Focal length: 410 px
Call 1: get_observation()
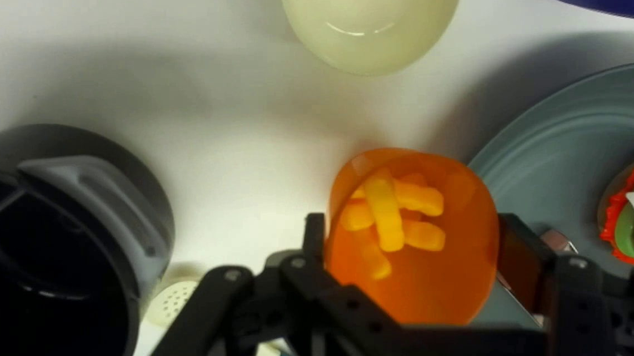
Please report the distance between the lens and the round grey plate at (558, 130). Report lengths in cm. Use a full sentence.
The round grey plate at (558, 130) is at a depth of 24 centimeters.

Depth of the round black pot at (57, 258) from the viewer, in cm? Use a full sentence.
The z-distance from the camera to the round black pot at (57, 258) is 23 centimeters.

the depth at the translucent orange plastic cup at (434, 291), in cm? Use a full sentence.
The translucent orange plastic cup at (434, 291) has a depth from the camera of 18 centimeters.

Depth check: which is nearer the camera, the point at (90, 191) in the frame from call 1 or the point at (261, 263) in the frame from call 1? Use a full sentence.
In the depth comparison of the point at (90, 191) in the frame from call 1 and the point at (261, 263) in the frame from call 1, the closer one is the point at (90, 191) in the frame from call 1.

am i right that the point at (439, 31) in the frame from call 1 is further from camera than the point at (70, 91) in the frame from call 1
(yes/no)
no

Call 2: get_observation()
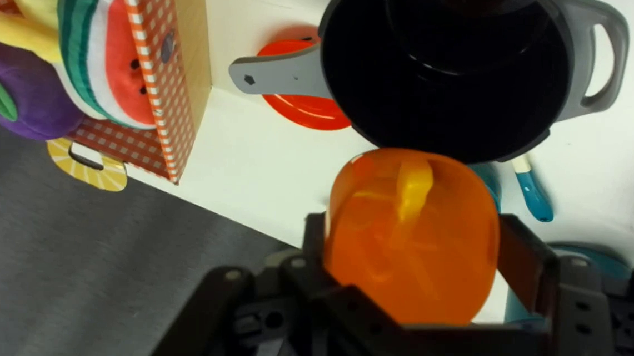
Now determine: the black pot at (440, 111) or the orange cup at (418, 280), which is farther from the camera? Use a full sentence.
Between the black pot at (440, 111) and the orange cup at (418, 280), the greater distance from the camera belongs to the black pot.

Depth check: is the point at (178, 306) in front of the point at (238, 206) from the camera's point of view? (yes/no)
no

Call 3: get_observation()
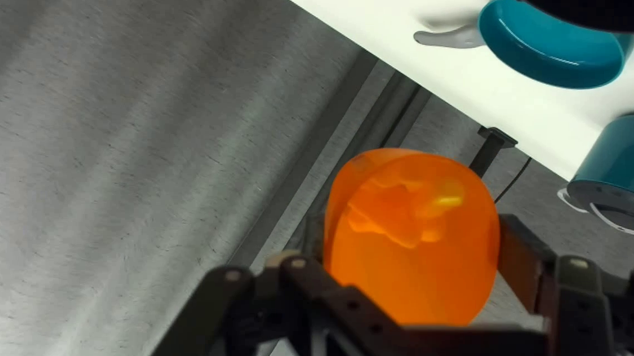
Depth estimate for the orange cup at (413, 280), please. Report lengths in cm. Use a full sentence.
Looking through the camera, the orange cup at (413, 280) is about 18 centimeters away.

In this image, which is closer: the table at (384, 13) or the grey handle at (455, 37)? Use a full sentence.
Weighing the table at (384, 13) against the grey handle at (455, 37) for camera distance, the nearer is the grey handle.

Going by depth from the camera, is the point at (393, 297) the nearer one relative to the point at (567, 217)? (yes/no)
yes

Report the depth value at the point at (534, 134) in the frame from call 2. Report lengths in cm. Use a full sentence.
The point at (534, 134) in the frame from call 2 appears at a camera distance of 18 centimeters.

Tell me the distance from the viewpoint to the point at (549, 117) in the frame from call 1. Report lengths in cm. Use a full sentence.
The distance between the lens and the point at (549, 117) in the frame from call 1 is 24 centimeters.

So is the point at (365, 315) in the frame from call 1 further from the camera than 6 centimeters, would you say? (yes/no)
yes

